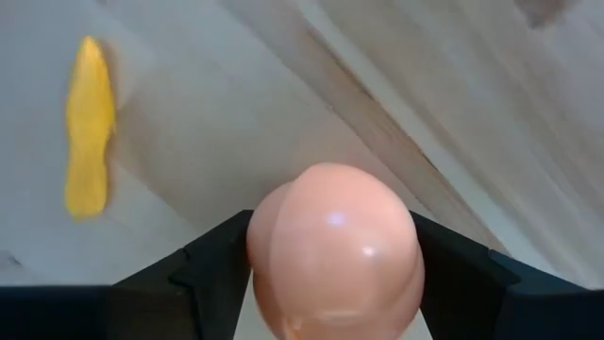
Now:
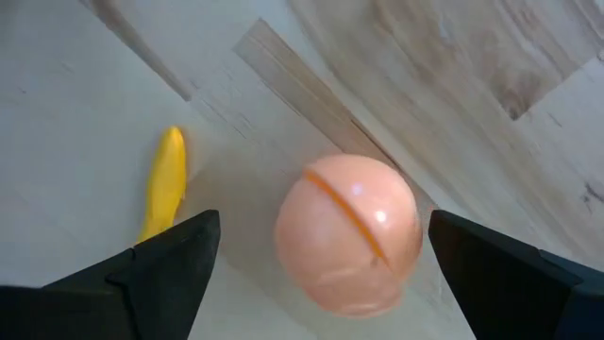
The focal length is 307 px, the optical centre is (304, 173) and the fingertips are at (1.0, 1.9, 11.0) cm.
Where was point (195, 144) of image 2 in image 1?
[120, 62]
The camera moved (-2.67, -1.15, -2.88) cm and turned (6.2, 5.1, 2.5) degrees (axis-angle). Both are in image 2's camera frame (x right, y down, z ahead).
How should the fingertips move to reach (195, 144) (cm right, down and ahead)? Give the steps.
In image 1: (120, 62)
Lens distortion: small
Without the rotation = (120, 62) rotated by (-6.2, -5.1, -2.5) degrees = (83, 102)
Disparity in x = 83 - 195 = -112 px
Pixels from centre = 83 - 304 = -221 px
Depth = (focal length * move right - pixels from centre * move ahead) / disparity = (307 * (-2.67) - (-221) * (-2.88)) / (-112) = (-819.69 - 636.48) / (-112) = -1456.17 / (-112) = 13.0 cm
Right of the camera = (x - centre x) * depth / focal length = (195 - 304) * 13.0 / 307 = -4.6 cm
Down from the camera = (y - centre y) * depth / focal length = (144 - 173) * 13.0 / 307 = -1.2 cm
From the fingertips = (right, down, depth) - fingertips = (-4.6, -1.2, 13.0) - (1.0, 1.9, 11.0) = (-5.6, -3.1, 2.0) cm
Between the fingers? no
